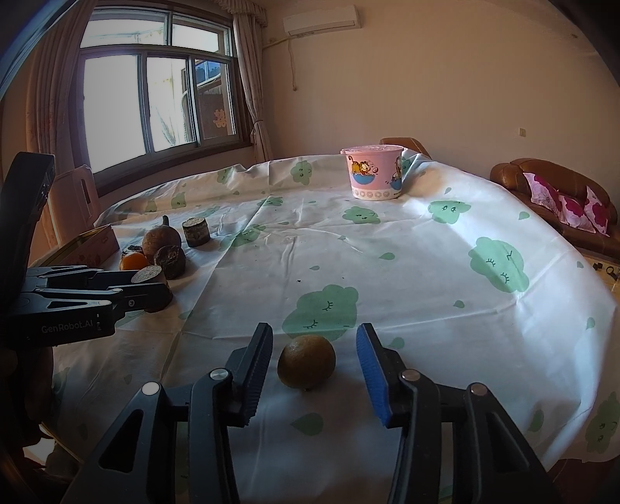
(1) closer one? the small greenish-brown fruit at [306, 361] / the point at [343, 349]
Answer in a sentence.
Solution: It's the small greenish-brown fruit at [306, 361].
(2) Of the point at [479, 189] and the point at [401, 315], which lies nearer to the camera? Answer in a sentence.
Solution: The point at [401, 315] is nearer the lens.
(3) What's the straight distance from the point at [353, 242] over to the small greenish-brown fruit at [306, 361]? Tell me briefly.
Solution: Straight line: 15.6 centimetres.
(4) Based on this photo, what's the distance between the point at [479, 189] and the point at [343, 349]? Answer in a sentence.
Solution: It's about 24.2 centimetres.
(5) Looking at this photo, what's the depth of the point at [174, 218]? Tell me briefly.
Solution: 41.0 centimetres.
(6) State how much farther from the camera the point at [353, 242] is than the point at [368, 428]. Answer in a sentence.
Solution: It's 15.0 centimetres deeper.
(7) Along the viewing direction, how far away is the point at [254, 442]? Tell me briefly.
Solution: Roughly 8.2 centimetres from the viewpoint.
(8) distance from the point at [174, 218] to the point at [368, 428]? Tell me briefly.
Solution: About 47.3 centimetres apart.
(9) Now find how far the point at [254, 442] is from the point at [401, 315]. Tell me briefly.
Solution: Approximately 11.2 centimetres.
